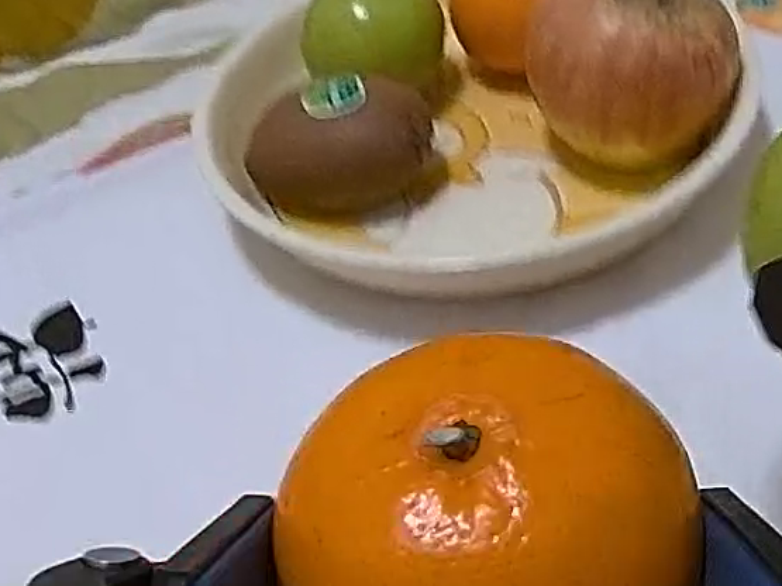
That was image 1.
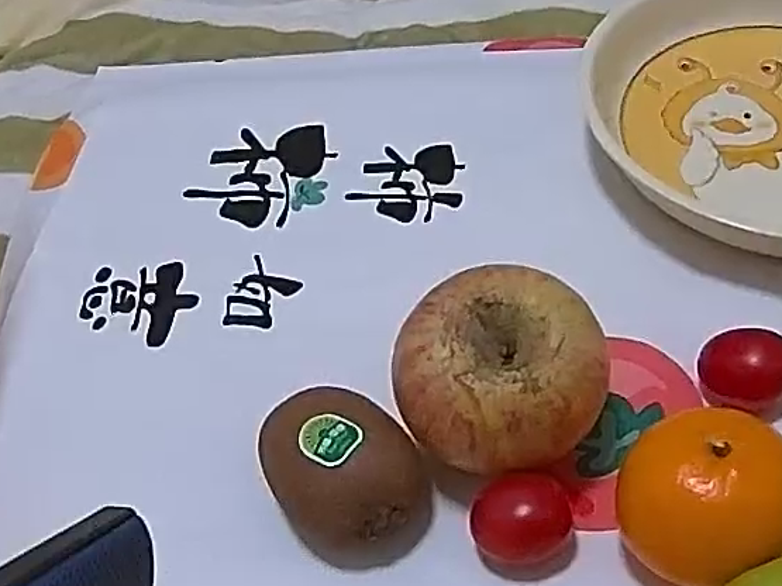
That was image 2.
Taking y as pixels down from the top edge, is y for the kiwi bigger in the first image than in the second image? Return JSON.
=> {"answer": "no"}
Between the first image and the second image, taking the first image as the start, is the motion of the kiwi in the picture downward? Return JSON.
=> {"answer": "yes"}
